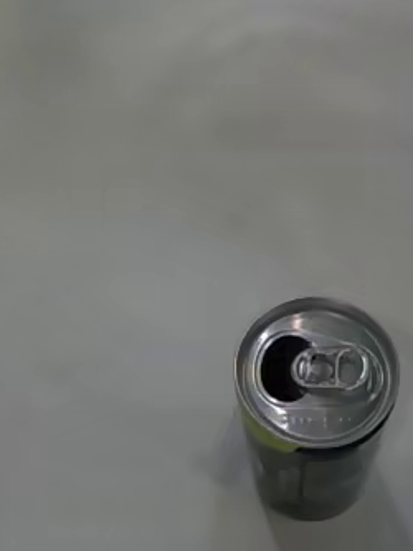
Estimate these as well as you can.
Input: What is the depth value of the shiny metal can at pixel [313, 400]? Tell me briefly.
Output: It's roughly 20.2 cm from the lens.
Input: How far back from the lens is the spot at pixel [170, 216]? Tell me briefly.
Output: Looks like 37.9 cm.
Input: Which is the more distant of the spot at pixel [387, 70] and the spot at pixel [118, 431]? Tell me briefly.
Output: the spot at pixel [387, 70]
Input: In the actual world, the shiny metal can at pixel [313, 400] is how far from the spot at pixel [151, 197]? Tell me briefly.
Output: roughly 21.6 cm
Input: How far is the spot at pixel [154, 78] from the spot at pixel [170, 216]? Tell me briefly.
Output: 12.2 cm
